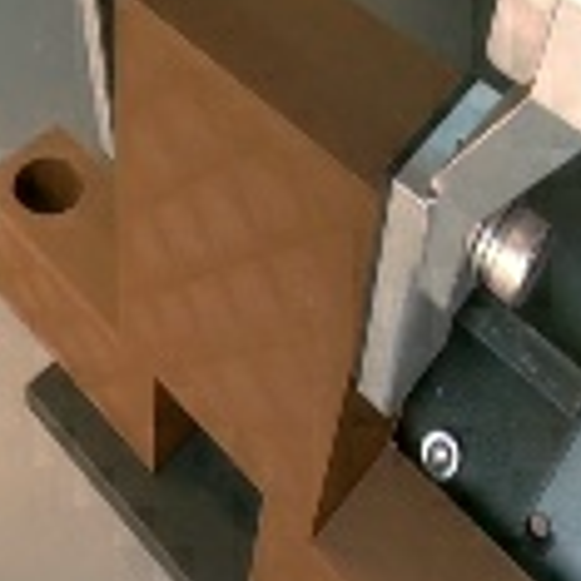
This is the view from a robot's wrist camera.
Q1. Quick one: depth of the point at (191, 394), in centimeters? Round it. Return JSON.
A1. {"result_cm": 17}

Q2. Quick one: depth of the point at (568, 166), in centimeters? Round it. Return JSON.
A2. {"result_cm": 20}

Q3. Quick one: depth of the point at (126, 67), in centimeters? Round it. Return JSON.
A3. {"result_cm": 14}

